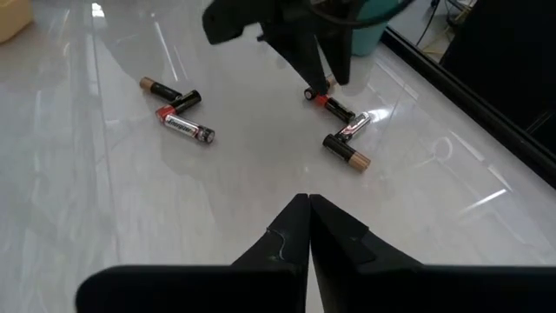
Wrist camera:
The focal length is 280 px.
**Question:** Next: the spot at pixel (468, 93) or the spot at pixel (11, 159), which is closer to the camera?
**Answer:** the spot at pixel (11, 159)

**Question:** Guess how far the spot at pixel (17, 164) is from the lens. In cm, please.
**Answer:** 23.8 centimeters

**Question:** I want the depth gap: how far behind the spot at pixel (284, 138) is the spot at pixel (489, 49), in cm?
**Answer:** 101.8 centimeters

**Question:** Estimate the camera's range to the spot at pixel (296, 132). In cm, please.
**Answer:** 29.6 centimeters

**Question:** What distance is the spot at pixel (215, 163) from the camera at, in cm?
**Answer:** 26.0 centimeters

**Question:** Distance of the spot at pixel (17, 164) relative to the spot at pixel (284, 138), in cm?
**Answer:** 23.5 centimeters

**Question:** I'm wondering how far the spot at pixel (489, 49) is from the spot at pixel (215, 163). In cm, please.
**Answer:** 156.2 centimeters

